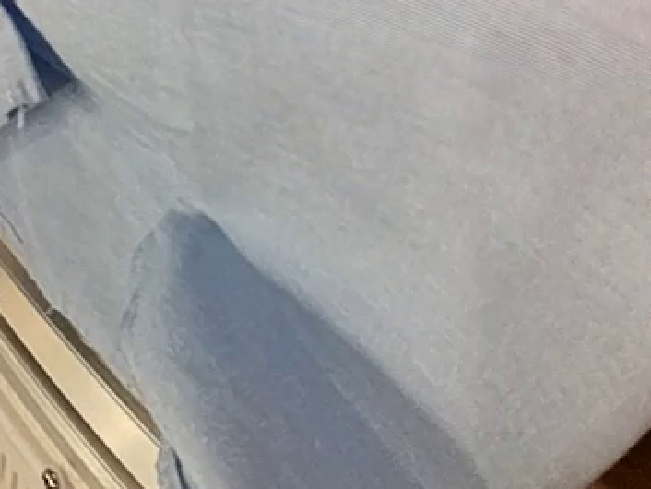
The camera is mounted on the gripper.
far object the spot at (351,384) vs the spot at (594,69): the spot at (351,384)
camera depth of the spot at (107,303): 18 cm
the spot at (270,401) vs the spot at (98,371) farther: the spot at (98,371)
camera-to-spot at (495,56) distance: 9 cm
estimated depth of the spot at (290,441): 9 cm
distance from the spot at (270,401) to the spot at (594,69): 7 cm
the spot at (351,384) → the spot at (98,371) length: 12 cm
